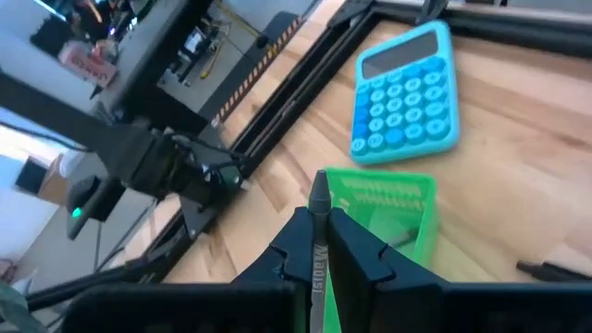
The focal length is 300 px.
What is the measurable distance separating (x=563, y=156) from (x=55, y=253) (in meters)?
4.528

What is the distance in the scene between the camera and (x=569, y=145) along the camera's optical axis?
0.223 meters

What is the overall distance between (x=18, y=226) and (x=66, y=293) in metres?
4.507

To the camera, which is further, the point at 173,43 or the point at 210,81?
the point at 210,81

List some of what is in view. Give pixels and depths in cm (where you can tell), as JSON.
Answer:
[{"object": "dark pen", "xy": [318, 237]}, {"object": "bin", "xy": [393, 209], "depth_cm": 28.7}]

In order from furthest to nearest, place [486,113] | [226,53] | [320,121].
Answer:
[226,53] > [320,121] > [486,113]

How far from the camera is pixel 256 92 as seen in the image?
569 mm

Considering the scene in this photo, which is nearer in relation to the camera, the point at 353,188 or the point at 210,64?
the point at 353,188

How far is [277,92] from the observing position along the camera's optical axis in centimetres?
49.2

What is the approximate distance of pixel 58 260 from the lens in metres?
3.311

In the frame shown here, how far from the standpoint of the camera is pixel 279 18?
2581 millimetres

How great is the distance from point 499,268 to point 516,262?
0.48 inches

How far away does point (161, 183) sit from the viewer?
15.73 inches

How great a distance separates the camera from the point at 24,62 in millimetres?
3813

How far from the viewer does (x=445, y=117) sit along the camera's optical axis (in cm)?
27.5

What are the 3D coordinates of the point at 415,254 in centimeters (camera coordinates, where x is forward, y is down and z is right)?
(20.5, 5.9, 8.4)

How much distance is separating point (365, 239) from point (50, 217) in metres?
5.106

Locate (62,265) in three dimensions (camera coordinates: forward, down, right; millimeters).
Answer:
(3154, 1027, -2442)
